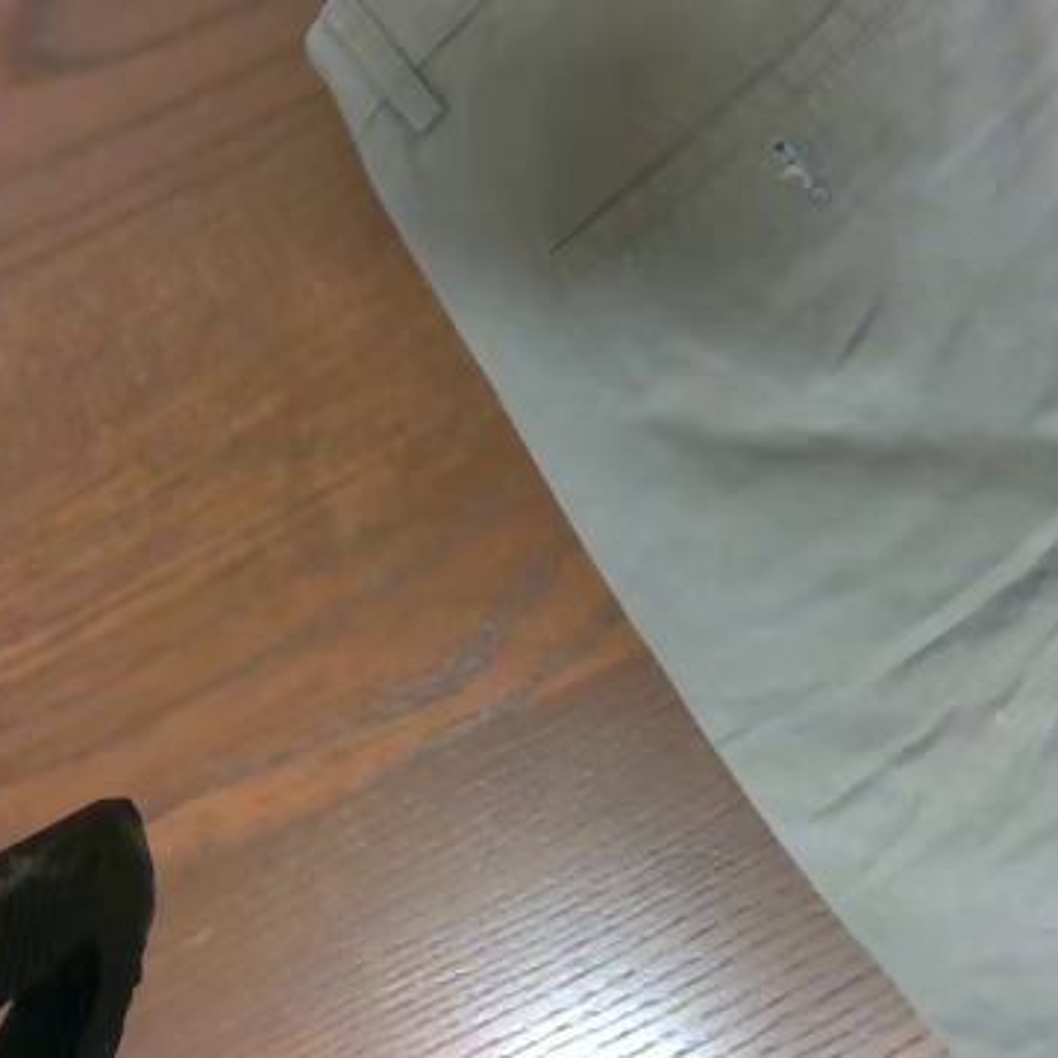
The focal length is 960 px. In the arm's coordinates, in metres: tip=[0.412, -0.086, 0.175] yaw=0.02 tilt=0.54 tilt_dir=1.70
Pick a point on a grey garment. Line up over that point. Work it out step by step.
Grey garment: pixel (1027, 392)
Where the gripper would land: (653, 713)
Gap right in the image ≈ 0.099 m
Gap up in the image ≈ 0.087 m
Image right, in the arm's axes = (cos(yaw), sin(yaw)) = (cos(0.02), sin(0.02)) = (1.000, 0.020)
Image up, in the arm's axes = (-sin(yaw), cos(yaw)) = (-0.020, 1.000)
Move = gap right · image right + gap up · image up = 0.099 · (1.000, 0.020) + 0.087 · (-0.020, 1.000) = (0.097, 0.089) m
Target = tip + move = (0.412, -0.086) + (0.097, 0.089) = (0.509, 0.003) m
Length of the move = √(0.097² + 0.089²) = 0.132 m
Lined up before the move (within 0.02 m)? 0.132 ≥ 0.02, so no
